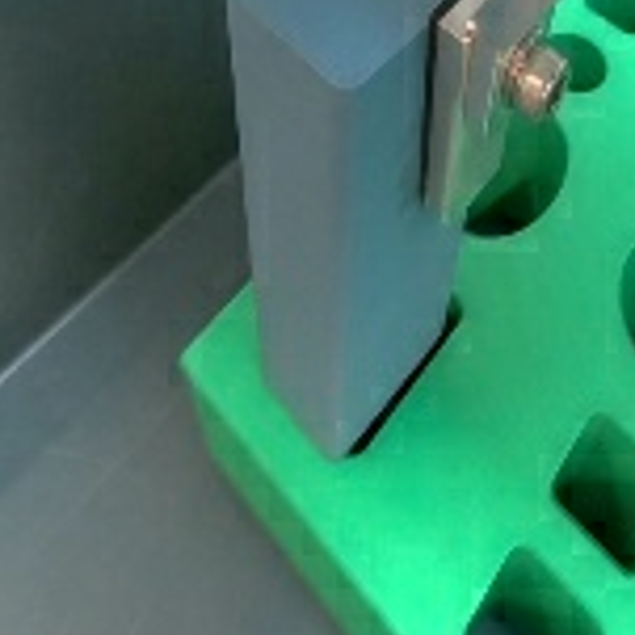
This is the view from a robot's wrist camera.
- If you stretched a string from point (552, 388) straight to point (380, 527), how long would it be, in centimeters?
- It's about 5.9 centimeters.
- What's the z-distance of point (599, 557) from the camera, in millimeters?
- Its depth is about 167 millimeters.
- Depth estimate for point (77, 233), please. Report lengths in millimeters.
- 255 millimeters from the camera.
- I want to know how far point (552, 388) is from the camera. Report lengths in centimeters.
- I'd estimate 18.7 centimeters.
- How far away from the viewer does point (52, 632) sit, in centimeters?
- Its depth is about 21.5 centimeters.
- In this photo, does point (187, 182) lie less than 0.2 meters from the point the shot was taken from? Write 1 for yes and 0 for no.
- 0
